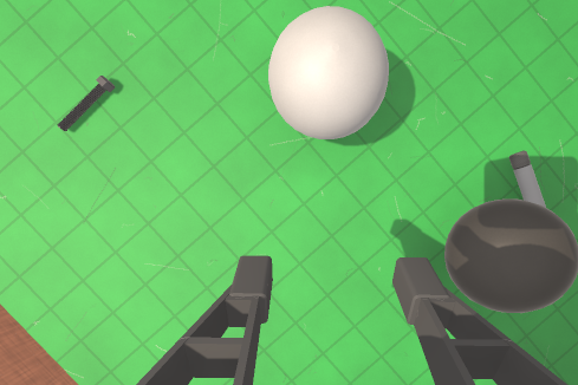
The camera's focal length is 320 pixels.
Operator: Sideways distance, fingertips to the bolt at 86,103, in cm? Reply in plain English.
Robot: The lateral shift required before the jaws line up with the bolt at 86,103 is 14.5 centimetres left.
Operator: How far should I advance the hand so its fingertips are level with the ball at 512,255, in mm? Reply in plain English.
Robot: Measured along the approach axis, the fingertips are short of the ball at 512,255 by 55 millimetres.
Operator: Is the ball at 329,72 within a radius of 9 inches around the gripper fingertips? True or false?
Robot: True.
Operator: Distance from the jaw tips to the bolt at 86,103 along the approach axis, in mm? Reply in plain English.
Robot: Along where the gripper points, the separation between its tips and the bolt at 86,103 is 141 millimetres.
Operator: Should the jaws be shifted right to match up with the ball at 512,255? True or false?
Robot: True.
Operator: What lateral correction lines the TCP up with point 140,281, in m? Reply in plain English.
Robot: The left-right offset of point 140,281 with respect to the end effector is 0.119 metres left.
